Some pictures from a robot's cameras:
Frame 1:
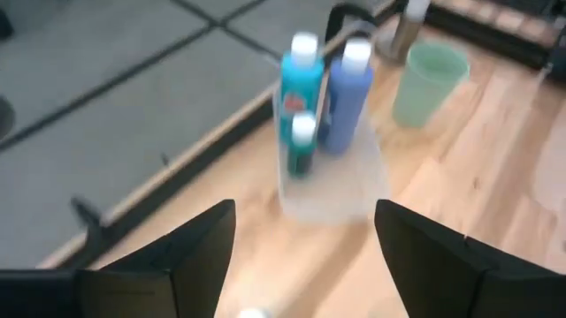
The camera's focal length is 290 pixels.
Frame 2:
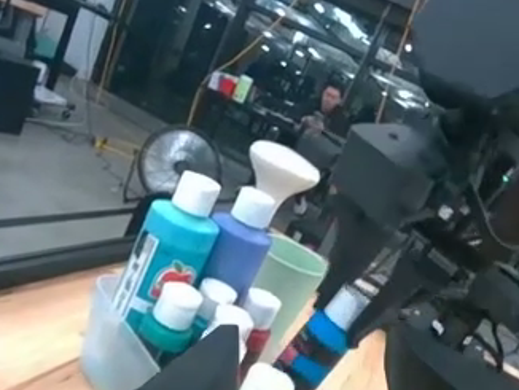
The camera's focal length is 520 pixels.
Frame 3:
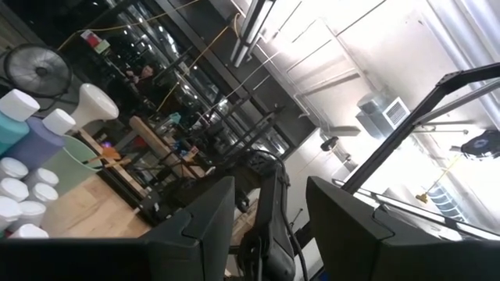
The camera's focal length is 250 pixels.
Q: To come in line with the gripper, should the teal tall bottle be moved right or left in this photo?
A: Right.
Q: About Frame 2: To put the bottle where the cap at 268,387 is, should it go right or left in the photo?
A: Right.
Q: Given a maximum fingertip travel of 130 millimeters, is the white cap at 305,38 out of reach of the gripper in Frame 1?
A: Yes.
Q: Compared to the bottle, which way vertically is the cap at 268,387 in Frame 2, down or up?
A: Down.
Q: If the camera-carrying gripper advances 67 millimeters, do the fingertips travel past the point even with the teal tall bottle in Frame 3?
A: No.
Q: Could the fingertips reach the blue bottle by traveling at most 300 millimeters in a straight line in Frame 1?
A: Yes.
